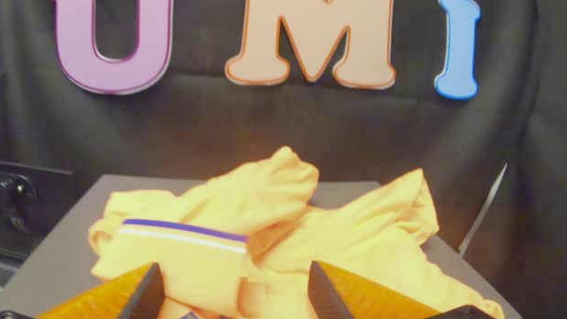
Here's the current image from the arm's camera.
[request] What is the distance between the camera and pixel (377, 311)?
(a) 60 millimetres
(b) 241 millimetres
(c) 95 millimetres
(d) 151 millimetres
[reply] (c) 95 millimetres
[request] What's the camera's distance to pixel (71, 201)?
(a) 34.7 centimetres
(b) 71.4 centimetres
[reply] (a) 34.7 centimetres
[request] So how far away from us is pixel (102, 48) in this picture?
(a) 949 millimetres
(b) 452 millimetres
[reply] (b) 452 millimetres
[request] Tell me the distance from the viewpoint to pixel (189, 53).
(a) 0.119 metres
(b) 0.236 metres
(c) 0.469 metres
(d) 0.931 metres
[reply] (c) 0.469 metres
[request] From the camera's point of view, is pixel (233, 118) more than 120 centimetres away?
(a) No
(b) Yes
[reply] (a) No
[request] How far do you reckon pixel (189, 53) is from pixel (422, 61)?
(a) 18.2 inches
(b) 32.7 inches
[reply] (a) 18.2 inches
